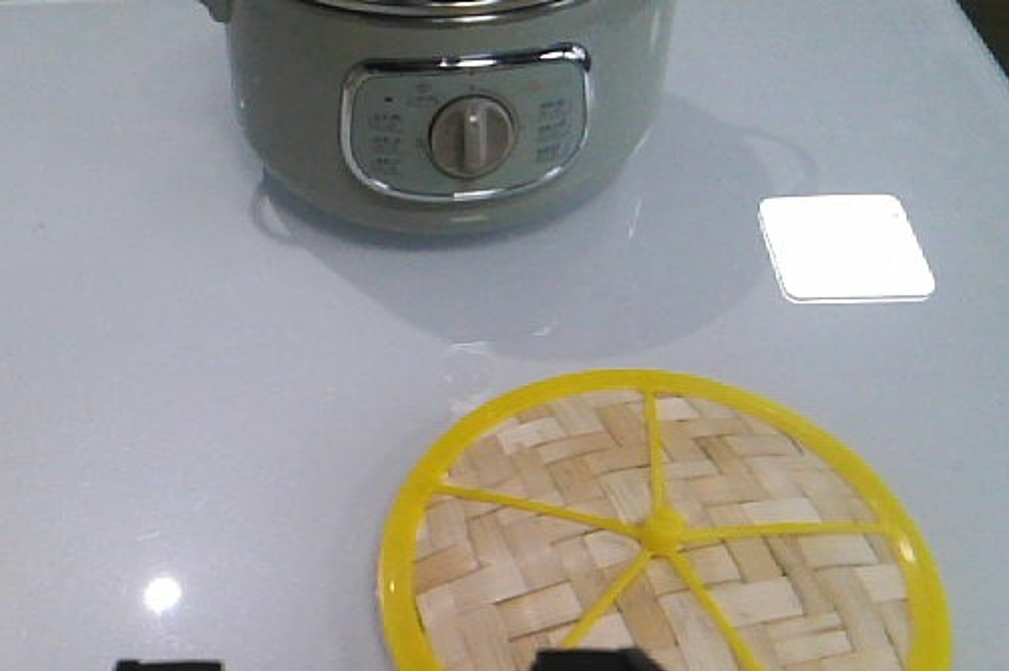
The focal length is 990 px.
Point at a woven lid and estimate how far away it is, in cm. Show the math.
Location: (662, 571)
Opposite edges: (378, 593), (943, 590)
Apparent size = sqrt((943 - 378)^2 + (593 - 590)^2) = 565 px
True size: about 22.2 cm
Distance from the camera = focal length * true size / apparent size = 990 * 22.2 / 565 = 38.9 cm
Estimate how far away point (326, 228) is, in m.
0.570
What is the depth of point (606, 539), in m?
0.391
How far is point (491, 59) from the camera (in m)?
0.451
